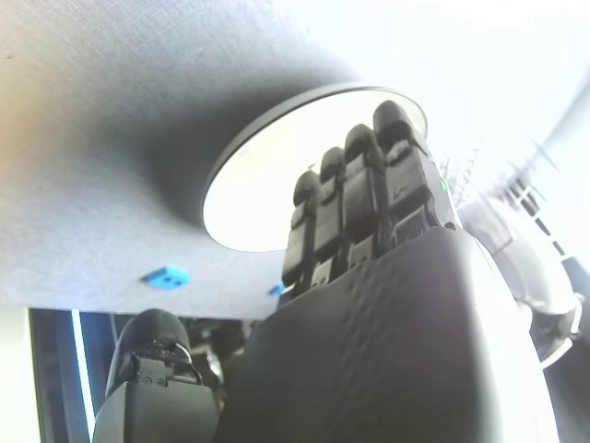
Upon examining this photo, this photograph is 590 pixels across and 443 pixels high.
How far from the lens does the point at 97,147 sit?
158mm

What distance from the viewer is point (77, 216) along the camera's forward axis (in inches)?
7.70

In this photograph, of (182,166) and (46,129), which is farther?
(182,166)

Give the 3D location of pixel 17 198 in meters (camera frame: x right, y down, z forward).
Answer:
(-0.164, -0.020, 0.164)

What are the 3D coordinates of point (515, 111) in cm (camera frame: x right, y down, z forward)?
(21.3, -13.2, 32.0)

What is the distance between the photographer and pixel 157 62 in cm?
13.3

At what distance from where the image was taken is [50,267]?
8.94 inches

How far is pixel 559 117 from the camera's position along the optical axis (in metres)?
0.384

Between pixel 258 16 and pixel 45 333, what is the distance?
22.44 inches

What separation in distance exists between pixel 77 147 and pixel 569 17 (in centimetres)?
34.1

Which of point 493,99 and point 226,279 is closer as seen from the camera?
point 493,99

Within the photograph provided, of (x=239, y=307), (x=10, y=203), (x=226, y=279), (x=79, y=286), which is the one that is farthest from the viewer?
(x=239, y=307)

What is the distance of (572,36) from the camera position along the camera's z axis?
0.243m

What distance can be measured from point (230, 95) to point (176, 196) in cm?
9.0

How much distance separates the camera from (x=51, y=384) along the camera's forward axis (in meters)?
0.432

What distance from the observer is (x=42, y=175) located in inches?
6.24

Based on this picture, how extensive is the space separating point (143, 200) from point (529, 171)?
0.566 metres

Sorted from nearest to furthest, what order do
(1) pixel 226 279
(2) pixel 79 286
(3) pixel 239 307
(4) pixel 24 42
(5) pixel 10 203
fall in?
(4) pixel 24 42 < (5) pixel 10 203 < (2) pixel 79 286 < (1) pixel 226 279 < (3) pixel 239 307

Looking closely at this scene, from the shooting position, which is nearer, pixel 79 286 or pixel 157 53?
pixel 157 53

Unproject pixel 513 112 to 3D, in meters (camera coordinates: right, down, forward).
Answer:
(0.211, -0.131, 0.321)

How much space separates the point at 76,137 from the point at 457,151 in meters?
0.349

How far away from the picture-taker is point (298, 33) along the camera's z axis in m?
0.149

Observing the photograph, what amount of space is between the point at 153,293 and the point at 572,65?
1.602ft
